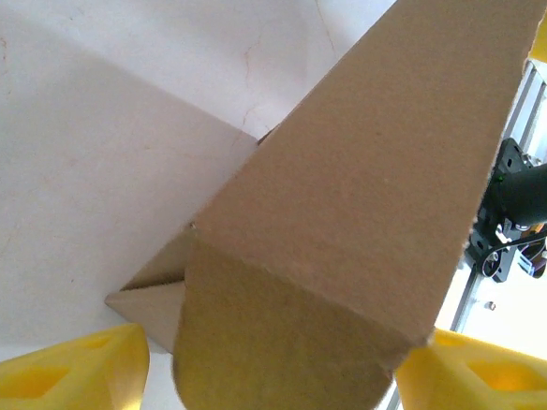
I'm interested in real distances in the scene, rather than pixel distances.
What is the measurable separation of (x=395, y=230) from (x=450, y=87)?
0.175 ft

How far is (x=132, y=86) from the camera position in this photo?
240 mm

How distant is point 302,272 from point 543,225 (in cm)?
50.9

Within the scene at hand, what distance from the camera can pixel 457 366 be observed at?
6.8 centimetres

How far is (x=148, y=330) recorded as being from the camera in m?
0.193

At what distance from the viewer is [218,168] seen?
258mm

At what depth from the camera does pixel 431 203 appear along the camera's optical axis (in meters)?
0.084

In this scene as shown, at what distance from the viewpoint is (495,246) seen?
0.396 metres

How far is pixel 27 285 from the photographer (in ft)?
0.603

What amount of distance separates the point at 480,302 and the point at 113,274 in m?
0.352

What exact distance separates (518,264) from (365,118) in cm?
43.6

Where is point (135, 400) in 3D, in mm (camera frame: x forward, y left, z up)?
(86, 33, -47)

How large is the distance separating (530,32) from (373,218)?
3.79 inches

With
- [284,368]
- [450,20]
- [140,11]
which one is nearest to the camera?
[284,368]

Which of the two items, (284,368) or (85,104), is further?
(85,104)

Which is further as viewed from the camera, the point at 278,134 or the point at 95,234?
the point at 95,234

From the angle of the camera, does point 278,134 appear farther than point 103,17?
No

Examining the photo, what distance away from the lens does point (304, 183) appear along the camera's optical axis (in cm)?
8.4

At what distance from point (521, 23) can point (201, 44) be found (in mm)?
214

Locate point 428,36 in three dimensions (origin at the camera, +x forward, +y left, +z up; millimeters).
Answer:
(119, -50, 55)

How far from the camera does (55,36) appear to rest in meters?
0.222

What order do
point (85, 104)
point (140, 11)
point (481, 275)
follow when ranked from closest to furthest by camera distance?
point (85, 104) < point (140, 11) < point (481, 275)

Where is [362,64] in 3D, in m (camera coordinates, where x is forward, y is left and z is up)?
(0.109, -0.026, 0.042)
